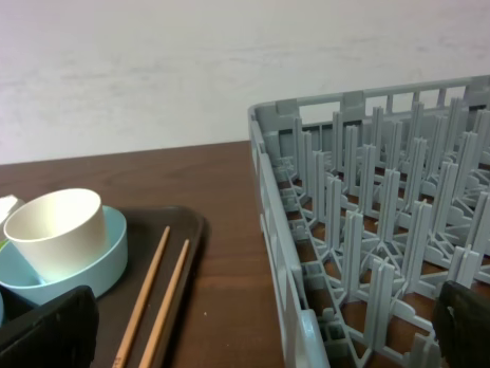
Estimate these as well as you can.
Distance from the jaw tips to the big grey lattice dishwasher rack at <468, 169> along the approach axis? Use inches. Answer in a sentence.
The fingertips would draw even with the big grey lattice dishwasher rack at <468, 169> after a forward move of 11.3 in.
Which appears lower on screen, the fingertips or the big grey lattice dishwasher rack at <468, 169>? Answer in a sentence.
In the frame, the fingertips appear lower than the big grey lattice dishwasher rack at <468, 169>.
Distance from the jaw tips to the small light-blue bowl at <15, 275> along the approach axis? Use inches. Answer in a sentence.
The fingertips would draw even with the small light-blue bowl at <15, 275> after a forward move of 6.9 in.
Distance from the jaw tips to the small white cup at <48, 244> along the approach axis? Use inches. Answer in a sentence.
The fingertips would draw even with the small white cup at <48, 244> after a forward move of 6.3 in.
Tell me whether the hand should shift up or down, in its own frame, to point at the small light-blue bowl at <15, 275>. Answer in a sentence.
In the end effector's frame, pointing straight at the small light-blue bowl at <15, 275> requires the gripper to move down.
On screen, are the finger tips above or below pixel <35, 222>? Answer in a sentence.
In the picture, the finger tips are below pixel <35, 222>.
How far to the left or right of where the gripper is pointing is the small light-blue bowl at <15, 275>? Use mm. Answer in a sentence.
The lateral shift required before the jaws line up with the small light-blue bowl at <15, 275> is 224 mm left.
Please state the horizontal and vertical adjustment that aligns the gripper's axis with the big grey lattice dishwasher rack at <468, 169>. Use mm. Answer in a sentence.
The in-plane displacement from the gripper axis to the big grey lattice dishwasher rack at <468, 169> amounts to 233 mm right and 68 mm down.
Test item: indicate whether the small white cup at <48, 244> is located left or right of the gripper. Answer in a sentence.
Horizontally, the small white cup at <48, 244> is offset from the gripper to the left.
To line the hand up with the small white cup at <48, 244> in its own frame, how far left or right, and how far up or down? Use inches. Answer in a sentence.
In the tool frame, pointing the fingers straight at the small white cup at <48, 244> calls for a shift of 6.8 in left and 3.4 in down.
